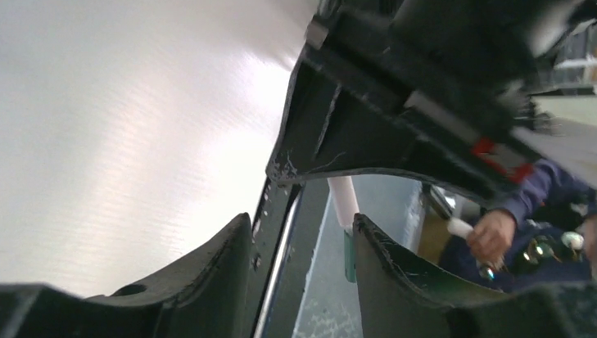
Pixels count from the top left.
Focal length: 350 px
<question>camera to the spot at (122, 104) distance pls
Answer in mm. Just the number.</question>
<answer>250</answer>
<question>Give the depth of the spot at (438, 191) relative to the camera. Answer in mm. Just the number.</question>
<answer>855</answer>
<question>i need the depth for the spot at (282, 145)
Answer in mm. Just the number.</question>
<answer>189</answer>
<question>Length of the straight line joining the capped pen near (342, 202) and the spot at (283, 336) (mm)? Just the number.</question>
<answer>298</answer>
<question>In this picture, how far from the camera is the capped pen near (342, 202) (mm)? Just the number.</question>
<answer>190</answer>
<question>the depth at the spot at (158, 65) (mm)? Just the number.</question>
<answer>270</answer>
<question>I need the depth offset of the spot at (283, 336) relative to the spot at (66, 109), please. Answer in mm. Just the number.</question>
<answer>197</answer>
<question>i need the depth for the spot at (6, 230)
Answer in mm. Just the number.</question>
<answer>202</answer>
